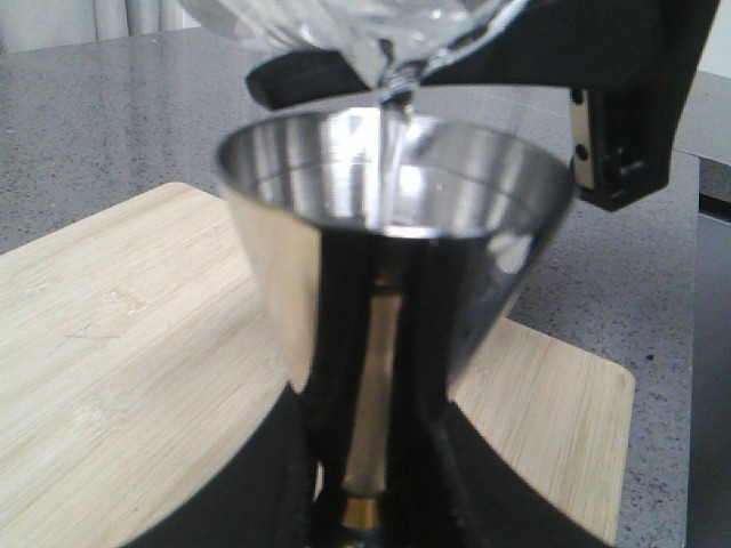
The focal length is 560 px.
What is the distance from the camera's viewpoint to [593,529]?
19.2 cm

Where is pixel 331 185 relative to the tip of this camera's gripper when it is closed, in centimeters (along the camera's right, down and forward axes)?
(-0.8, -4.9, 1.7)

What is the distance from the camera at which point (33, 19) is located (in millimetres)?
573

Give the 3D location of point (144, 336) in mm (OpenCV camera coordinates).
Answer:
(-92, 35, 235)

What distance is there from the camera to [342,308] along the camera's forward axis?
68 mm

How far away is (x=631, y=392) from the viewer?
253mm

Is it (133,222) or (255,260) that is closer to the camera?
(255,260)

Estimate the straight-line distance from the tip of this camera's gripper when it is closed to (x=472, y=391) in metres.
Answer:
0.132

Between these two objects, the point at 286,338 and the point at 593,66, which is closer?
the point at 286,338

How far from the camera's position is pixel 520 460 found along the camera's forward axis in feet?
0.692

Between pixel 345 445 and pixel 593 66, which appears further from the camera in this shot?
pixel 593 66

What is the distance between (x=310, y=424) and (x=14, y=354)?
183 mm

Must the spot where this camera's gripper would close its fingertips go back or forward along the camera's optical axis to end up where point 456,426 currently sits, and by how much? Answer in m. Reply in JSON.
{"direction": "back", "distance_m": 0.031}

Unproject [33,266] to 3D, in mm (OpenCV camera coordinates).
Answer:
(-152, 7, 260)

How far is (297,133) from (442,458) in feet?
0.246

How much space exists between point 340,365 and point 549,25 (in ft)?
0.237

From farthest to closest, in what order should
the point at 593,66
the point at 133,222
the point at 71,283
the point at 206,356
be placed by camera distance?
the point at 133,222 → the point at 71,283 → the point at 206,356 → the point at 593,66

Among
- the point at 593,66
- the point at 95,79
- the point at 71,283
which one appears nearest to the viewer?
the point at 593,66

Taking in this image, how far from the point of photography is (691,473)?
9.58 inches

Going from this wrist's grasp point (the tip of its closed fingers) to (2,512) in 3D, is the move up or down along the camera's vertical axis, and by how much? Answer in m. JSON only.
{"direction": "down", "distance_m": 0.043}

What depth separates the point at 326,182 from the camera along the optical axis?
13.2cm

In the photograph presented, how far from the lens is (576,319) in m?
0.326

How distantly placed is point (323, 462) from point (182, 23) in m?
0.768

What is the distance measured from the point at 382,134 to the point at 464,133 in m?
0.035

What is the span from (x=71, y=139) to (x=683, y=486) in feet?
1.411

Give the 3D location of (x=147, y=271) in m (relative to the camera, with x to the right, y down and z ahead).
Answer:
(-0.104, 0.010, 0.270)

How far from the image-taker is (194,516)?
0.202ft
